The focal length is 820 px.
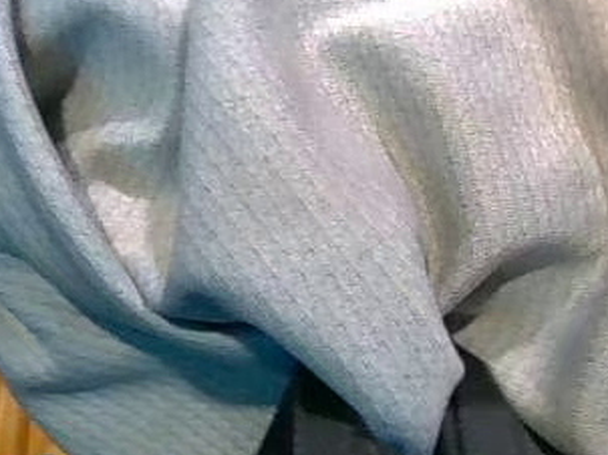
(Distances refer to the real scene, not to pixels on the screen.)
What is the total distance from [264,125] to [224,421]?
41 millimetres

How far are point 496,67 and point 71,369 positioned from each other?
0.227 feet

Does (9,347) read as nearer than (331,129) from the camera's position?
No

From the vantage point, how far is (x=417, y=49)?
0.334ft

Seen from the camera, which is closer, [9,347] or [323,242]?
[323,242]

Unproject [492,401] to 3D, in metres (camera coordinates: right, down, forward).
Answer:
(0.020, 0.019, 0.086)

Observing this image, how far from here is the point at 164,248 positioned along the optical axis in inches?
4.00

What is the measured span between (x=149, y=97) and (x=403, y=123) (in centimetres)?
3.2

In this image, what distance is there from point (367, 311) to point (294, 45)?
0.036 meters

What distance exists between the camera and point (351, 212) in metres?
0.086

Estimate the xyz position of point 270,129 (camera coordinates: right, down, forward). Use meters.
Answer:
(-0.004, -0.010, 0.087)

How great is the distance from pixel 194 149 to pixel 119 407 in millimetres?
44

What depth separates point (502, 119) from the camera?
0.335 feet

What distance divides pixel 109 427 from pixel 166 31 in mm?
55

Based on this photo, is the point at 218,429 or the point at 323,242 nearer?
the point at 323,242

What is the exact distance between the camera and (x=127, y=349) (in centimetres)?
10.8

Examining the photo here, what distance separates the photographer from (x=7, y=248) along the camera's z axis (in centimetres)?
11.1

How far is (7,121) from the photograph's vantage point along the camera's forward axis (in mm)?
99

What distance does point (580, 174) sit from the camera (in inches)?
4.05

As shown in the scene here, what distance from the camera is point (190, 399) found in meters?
0.107

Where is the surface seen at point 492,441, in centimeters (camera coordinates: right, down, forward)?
(1.9, 2.1, 8.1)
